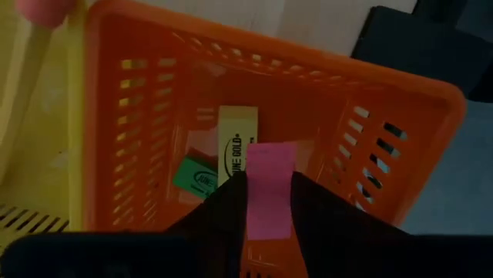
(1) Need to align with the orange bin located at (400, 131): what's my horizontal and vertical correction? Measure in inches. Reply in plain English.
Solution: Needs 1.9 inches to the right and 1.0 inches up to point at the orange bin located at (400, 131).
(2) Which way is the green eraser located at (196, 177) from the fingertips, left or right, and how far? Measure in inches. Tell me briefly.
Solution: Close to 1.6 inches to the left.
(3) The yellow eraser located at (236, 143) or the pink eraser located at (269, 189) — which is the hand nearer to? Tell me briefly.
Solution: Closest is the pink eraser.
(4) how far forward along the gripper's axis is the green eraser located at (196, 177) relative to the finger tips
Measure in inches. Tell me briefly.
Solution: Roughly 1.2 inches ahead of the tips.
